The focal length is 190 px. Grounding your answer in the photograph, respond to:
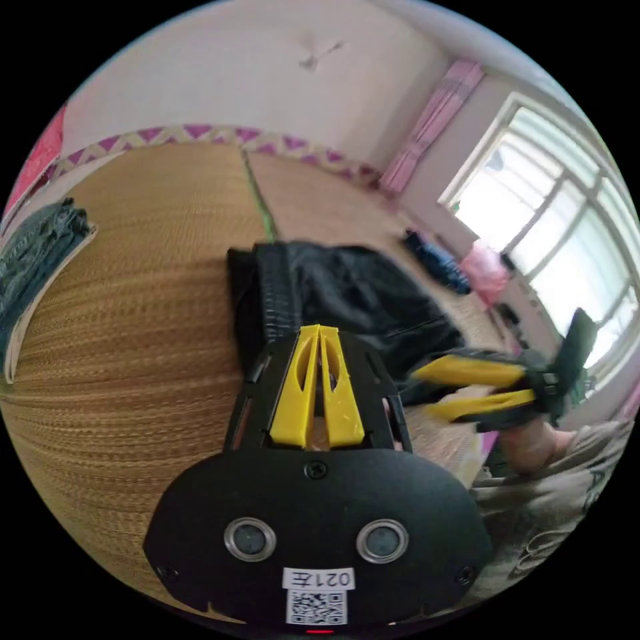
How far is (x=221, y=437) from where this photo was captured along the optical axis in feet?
0.59

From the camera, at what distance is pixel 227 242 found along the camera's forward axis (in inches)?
14.56

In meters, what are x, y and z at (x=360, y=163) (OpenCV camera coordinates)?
(0.448, -1.920, 1.713)

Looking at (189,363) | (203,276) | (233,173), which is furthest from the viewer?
(233,173)

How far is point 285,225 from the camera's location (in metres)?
0.51

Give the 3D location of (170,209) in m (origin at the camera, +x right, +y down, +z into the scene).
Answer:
(-0.419, -0.320, 0.357)

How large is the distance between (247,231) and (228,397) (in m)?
0.39

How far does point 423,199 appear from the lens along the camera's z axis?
164.8 centimetres

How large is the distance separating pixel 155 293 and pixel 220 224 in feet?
0.84

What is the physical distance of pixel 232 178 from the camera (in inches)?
23.64

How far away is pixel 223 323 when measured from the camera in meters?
0.27

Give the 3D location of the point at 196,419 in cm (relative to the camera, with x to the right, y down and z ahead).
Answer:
(-15.2, 11.2, 18.1)

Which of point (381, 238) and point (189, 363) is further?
point (381, 238)

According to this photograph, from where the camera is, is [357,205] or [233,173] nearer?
[233,173]

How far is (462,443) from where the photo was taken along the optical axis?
0.33 metres

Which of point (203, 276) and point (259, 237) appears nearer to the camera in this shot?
point (203, 276)

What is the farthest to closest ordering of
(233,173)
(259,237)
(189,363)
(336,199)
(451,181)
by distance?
(451,181) > (336,199) > (233,173) > (259,237) > (189,363)

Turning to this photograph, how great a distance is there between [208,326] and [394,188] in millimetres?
2437

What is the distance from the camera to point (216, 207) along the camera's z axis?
434mm

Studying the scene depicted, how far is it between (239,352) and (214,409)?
3.44 inches

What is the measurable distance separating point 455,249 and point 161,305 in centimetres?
222.1

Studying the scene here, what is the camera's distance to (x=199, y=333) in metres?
0.24

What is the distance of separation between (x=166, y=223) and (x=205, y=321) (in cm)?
32.5
